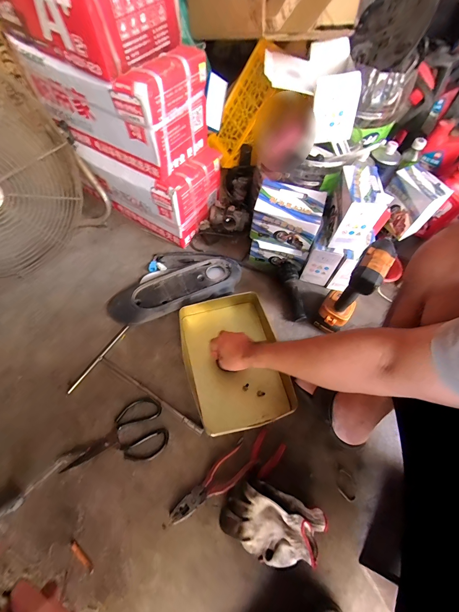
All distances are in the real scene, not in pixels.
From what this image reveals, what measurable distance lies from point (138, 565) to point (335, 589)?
0.36m

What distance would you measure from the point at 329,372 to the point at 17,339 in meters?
0.73

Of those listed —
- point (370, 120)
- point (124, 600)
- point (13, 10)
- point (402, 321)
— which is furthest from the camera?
point (370, 120)

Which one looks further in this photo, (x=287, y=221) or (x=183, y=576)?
(x=287, y=221)

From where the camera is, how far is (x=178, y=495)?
0.54 m

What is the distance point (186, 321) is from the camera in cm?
70.1

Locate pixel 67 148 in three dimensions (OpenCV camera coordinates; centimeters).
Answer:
(-38.8, -37.8, 64.8)

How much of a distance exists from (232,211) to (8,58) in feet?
2.10

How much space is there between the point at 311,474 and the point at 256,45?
996 millimetres

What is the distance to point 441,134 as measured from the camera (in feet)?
2.83

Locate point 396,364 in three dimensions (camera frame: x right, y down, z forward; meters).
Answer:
(0.202, 0.071, 0.328)

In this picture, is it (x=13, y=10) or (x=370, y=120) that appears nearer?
(x=13, y=10)

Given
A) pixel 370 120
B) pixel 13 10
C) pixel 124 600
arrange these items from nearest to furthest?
pixel 124 600
pixel 13 10
pixel 370 120

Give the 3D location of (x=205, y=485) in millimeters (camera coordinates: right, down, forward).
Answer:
(-48, 354, 533)

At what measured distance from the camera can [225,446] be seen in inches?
22.70

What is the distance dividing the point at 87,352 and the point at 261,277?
1.627ft

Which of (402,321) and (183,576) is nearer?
(402,321)

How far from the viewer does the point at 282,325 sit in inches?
28.43

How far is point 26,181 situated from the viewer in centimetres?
59.4

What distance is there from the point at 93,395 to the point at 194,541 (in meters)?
0.36

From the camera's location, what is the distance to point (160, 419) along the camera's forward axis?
595mm

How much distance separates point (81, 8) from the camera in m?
0.44

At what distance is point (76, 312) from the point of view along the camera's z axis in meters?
0.71
